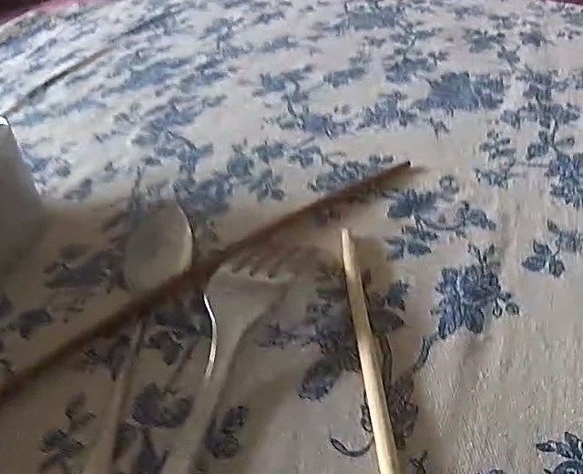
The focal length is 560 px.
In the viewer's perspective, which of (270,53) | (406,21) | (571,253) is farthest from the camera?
(406,21)

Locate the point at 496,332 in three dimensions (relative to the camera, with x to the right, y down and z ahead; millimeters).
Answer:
(68, 31, 176)

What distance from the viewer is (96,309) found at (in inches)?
8.37

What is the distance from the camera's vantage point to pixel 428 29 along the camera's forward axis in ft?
1.402

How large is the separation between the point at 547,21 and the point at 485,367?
406mm

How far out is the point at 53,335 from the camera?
20.5cm

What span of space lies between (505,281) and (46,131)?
318mm

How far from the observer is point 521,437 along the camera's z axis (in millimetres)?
144

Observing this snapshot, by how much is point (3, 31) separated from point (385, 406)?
81.1 cm

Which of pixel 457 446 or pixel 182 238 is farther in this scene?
pixel 182 238

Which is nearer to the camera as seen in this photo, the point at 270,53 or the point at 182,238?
the point at 182,238

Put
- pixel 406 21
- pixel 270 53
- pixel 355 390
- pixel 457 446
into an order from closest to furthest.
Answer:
pixel 457 446
pixel 355 390
pixel 270 53
pixel 406 21

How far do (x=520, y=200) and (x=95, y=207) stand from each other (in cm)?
20.2

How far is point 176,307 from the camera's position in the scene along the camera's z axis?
206 millimetres

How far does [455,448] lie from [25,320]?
17.5 cm

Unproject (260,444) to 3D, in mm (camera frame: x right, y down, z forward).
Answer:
(-10, 59, 155)

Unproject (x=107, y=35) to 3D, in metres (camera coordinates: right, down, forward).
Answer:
(-0.195, -0.218, 0.544)

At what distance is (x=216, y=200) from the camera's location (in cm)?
25.8

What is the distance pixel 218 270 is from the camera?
218 mm

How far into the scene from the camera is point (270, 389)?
0.171 meters

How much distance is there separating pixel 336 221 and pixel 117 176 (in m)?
0.130

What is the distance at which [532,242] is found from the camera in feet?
0.688

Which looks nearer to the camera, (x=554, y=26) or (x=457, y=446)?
(x=457, y=446)
